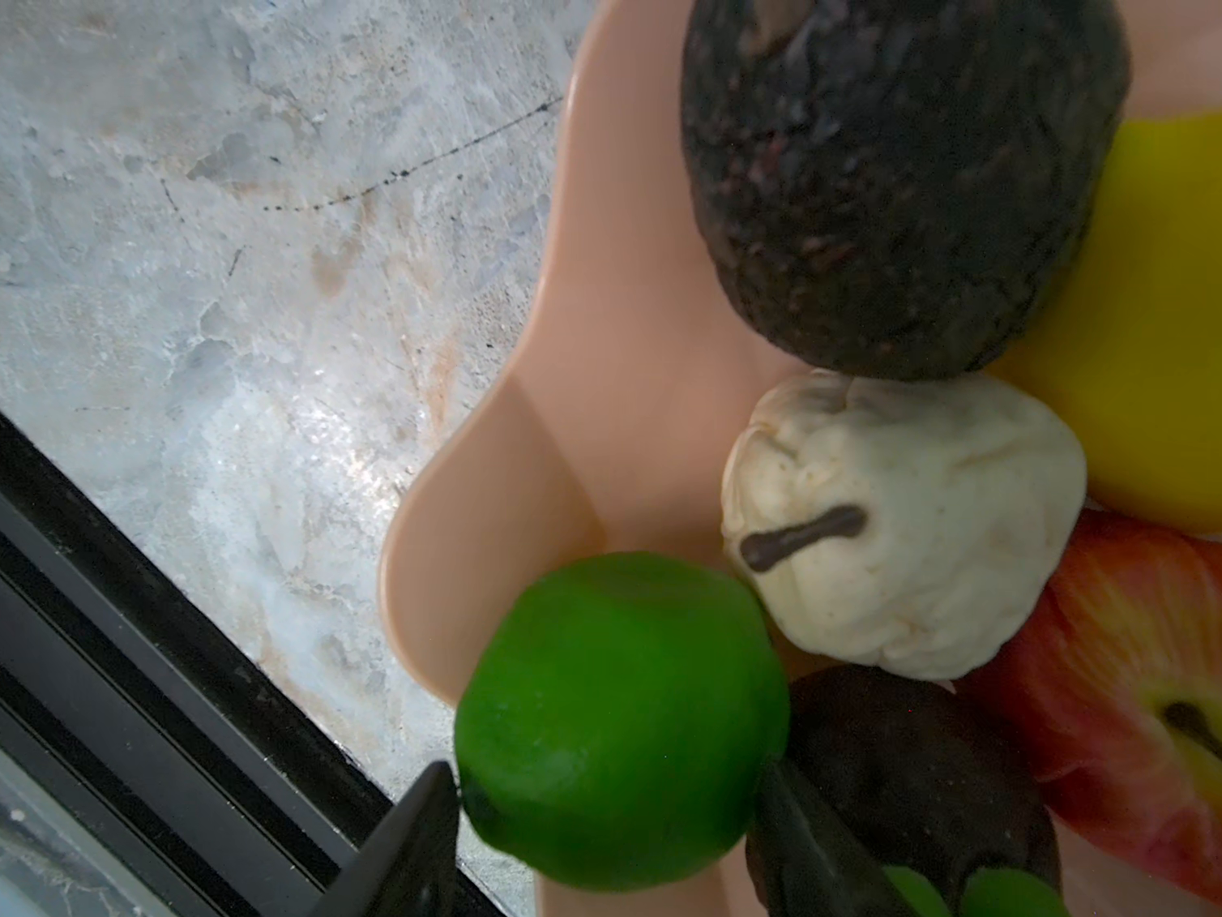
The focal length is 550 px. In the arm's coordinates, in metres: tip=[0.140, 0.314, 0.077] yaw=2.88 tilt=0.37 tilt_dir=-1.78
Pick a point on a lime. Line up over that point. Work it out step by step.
Lime: pixel (619, 725)
Going straight down, the gripper lands at: (600, 790)
Error right in the picture ≈ 0.003 m
Error up in the picture ≈ 0.016 m
Picture right, in the arm's axes = (cos(yaw), sin(yaw)) = (cos(2.88), sin(2.88)) = (-0.966, 0.259)
Picture up, in the arm's axes = (-sin(yaw), cos(yaw)) = (-0.259, -0.966)
Move = error right * picture right + error up * picture up = 0.003 * (-0.966, 0.259) + 0.016 * (-0.259, -0.966) = (-0.007, -0.015) m
New position = tip + move = (0.140, 0.314) + (-0.007, -0.015) = (0.133, 0.299) m
Length of the move = sqrt((-0.007)^2 + (-0.015)^2) = 0.017 m
Lined up already (within 0.02 m)? 0.017 < 0.02, so yes
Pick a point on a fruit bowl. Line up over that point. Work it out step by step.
Fruit bowl: pixel (479, 521)
Going straight down, the gripper lands at: (600, 790)
Error right in the picture ≈ -0.023 m
Error up in the picture ≈ 0.042 m
Picture right, in the arm's axes = (cos(yaw), sin(yaw)) = (cos(2.88), sin(2.88)) = (-0.966, 0.259)
Picture up, in the arm's axes = (-sin(yaw), cos(yaw)) = (-0.259, -0.966)
Move = error right * picture right + error up * picture up = -0.023 * (-0.966, 0.259) + 0.042 * (-0.259, -0.966) = (0.011, -0.047) m
New position = tip + move = (0.140, 0.314) + (0.011, -0.047) = (0.151, 0.267) m
Length of the move = sqrt(0.011^2 + (-0.047)^2) = 0.048 m
Lined up already (within 0.02 m)? 0.048 >= 0.02, so no
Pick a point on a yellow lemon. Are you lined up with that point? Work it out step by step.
Yellow lemon: pixel (1220, 320)
Going straight down, the gripper lands at: (600, 790)
Error right in the picture ≈ 0.098 m
Error up in the picture ≈ 0.074 m
Picture right, in the arm's axes = (cos(yaw), sin(yaw)) = (cos(2.88), sin(2.88)) = (-0.966, 0.259)
Picture up, in the arm's axes = (-sin(yaw), cos(yaw)) = (-0.259, -0.966)
Move = error right * picture right + error up * picture up = 0.098 * (-0.966, 0.259) + 0.074 * (-0.259, -0.966) = (-0.114, -0.046) m
New position = tip + move = (0.140, 0.314) + (-0.114, -0.046) = (0.026, 0.268) m
Length of the move = sqrt((-0.114)^2 + (-0.046)^2) = 0.123 m
Lined up (within 0.02 m)? 0.123 >= 0.02, so no
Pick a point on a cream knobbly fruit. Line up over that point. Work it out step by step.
Cream knobbly fruit: pixel (901, 521)
Going straight down, the gripper lands at: (600, 790)
Error right in the picture ≈ 0.045 m
Error up in the picture ≈ 0.045 m
Picture right, in the arm's axes = (cos(yaw), sin(yaw)) = (cos(2.88), sin(2.88)) = (-0.966, 0.259)
Picture up, in the arm's axes = (-sin(yaw), cos(yaw)) = (-0.259, -0.966)
Move = error right * picture right + error up * picture up = 0.045 * (-0.966, 0.259) + 0.045 * (-0.259, -0.966) = (-0.055, -0.032) m
New position = tip + move = (0.140, 0.314) + (-0.055, -0.032) = (0.085, 0.282) m
Length of the move = sqrt((-0.055)^2 + (-0.032)^2) = 0.064 m
Lined up already (within 0.02 m)? 0.064 >= 0.02, so no
